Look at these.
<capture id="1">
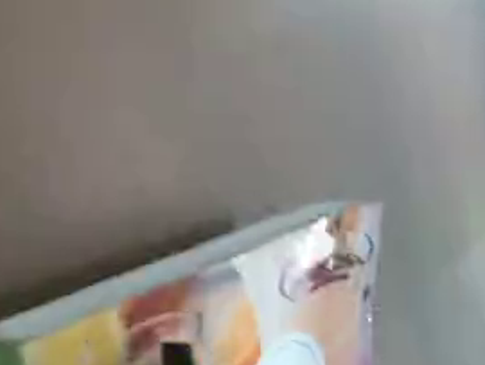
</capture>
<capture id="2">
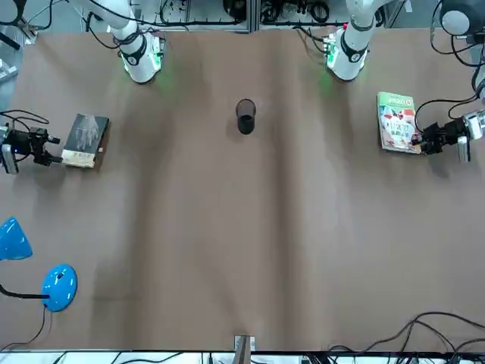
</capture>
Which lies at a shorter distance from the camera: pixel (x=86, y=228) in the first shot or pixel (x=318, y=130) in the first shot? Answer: pixel (x=86, y=228) in the first shot
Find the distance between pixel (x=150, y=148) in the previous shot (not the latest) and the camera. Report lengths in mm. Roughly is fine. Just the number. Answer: 223
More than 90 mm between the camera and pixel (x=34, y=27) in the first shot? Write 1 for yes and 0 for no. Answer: 1
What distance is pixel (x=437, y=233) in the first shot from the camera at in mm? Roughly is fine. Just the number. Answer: 463
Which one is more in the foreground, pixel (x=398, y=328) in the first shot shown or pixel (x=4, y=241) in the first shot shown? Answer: pixel (x=4, y=241) in the first shot shown
